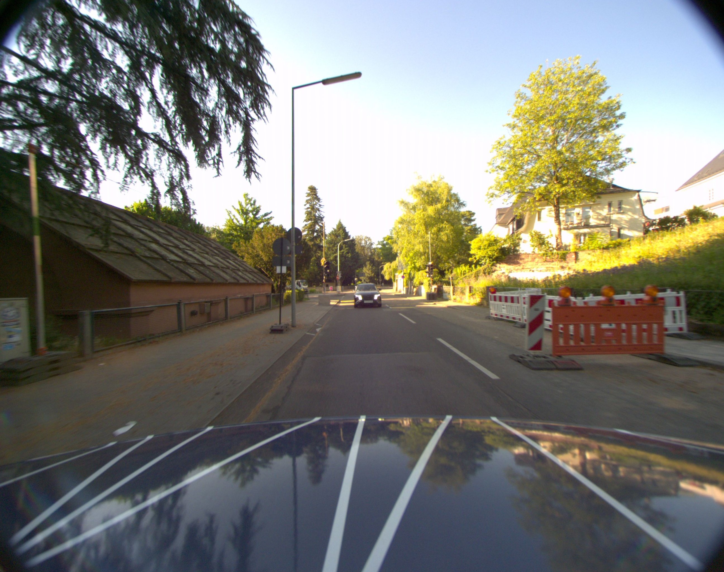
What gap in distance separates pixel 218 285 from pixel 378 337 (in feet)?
24.8

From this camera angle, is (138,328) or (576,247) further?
(576,247)

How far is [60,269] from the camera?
22.0 ft

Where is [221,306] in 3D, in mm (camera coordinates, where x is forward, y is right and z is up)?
(11767, -6580, -816)

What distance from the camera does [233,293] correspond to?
1312cm

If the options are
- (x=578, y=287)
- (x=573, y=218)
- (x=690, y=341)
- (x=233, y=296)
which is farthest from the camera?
(x=573, y=218)

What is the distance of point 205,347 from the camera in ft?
21.4

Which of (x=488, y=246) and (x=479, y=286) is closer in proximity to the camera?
(x=479, y=286)

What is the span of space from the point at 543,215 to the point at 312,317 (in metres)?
30.7

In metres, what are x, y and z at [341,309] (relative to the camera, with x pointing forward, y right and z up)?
(17.42, -1.53, -1.39)

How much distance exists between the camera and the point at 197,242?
50.2 ft

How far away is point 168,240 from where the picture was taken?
1236 cm

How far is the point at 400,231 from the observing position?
3582 centimetres

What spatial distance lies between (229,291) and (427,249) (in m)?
22.0

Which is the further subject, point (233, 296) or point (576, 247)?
point (576, 247)

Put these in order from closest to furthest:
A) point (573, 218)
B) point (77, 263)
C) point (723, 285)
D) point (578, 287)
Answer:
point (77, 263)
point (723, 285)
point (578, 287)
point (573, 218)

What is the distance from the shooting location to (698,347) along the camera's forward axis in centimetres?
578

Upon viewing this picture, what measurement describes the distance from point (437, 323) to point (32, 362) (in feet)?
35.9

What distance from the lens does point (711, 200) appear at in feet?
115

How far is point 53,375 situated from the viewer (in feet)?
13.0

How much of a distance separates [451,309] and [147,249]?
1564 cm

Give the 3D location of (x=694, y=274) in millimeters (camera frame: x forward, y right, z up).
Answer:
(8893, 11567, 481)

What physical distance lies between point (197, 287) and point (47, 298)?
370cm
